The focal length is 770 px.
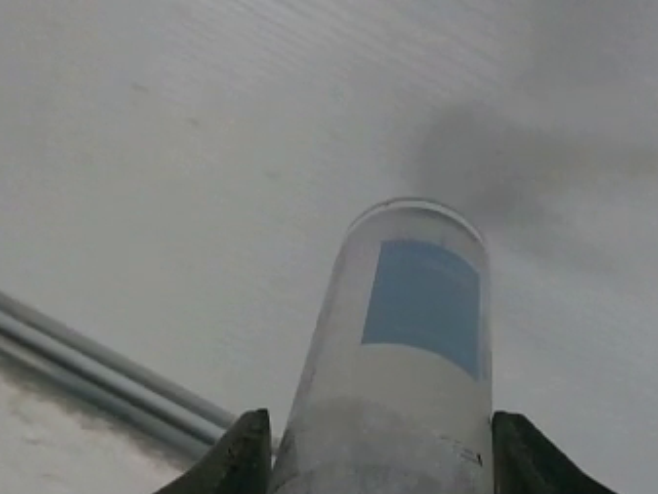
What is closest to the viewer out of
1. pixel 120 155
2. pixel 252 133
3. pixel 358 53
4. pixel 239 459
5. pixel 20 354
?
pixel 239 459

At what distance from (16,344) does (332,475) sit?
264 mm

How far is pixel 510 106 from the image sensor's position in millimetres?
222

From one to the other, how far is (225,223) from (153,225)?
0.099 ft

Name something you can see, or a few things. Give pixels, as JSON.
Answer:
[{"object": "blue-labelled clear bottle", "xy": [414, 325]}]

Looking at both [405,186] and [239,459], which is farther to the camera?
[405,186]

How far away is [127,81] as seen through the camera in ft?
0.872

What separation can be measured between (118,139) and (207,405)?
0.368 ft

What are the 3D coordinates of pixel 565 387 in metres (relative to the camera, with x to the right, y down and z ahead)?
(0.080, 0.048, 0.253)

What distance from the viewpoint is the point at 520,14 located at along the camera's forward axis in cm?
21.1

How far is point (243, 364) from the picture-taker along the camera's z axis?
30.0 cm

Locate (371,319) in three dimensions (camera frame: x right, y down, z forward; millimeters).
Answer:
(8, 14, 150)

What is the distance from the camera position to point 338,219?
0.846ft

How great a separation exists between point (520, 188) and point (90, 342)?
0.193 m

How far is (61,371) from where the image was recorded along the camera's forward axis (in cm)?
34.2

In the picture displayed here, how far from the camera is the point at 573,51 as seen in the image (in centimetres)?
20.9

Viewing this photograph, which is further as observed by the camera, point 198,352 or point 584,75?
point 198,352

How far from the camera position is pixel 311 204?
0.259 m
